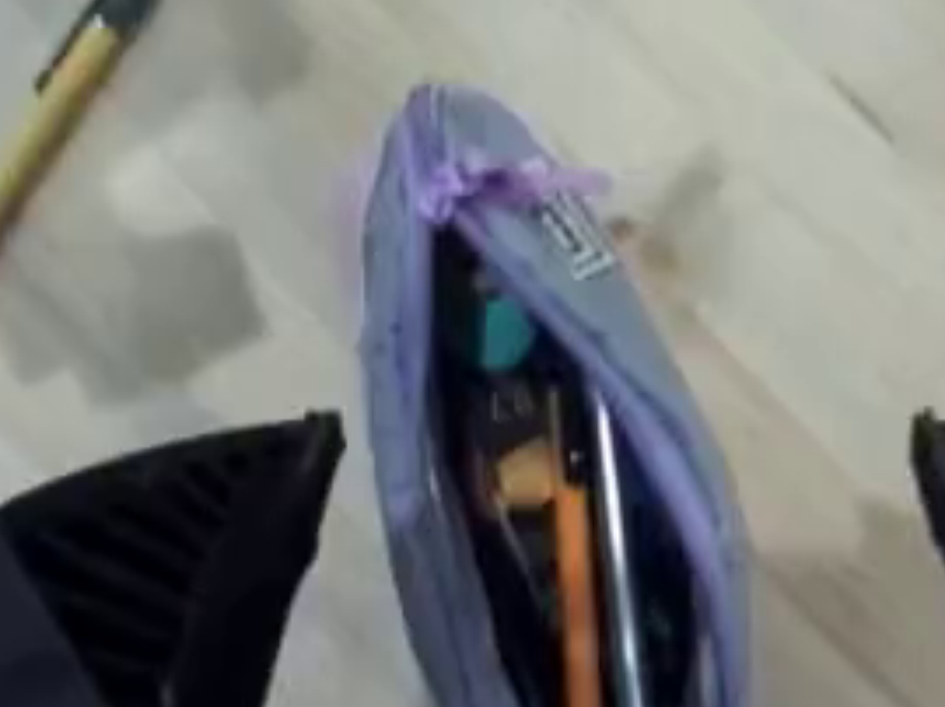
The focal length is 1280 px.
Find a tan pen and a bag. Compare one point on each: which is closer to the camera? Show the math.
Tan pen: pixel (113, 19), depth ≈ 44.0 cm
Bag: pixel (495, 260), depth ≈ 34.6 cm
Comparison: 34.6 < 44.0
Answer: bag
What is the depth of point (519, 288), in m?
0.345
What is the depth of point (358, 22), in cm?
44.5
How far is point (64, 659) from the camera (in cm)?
12.2
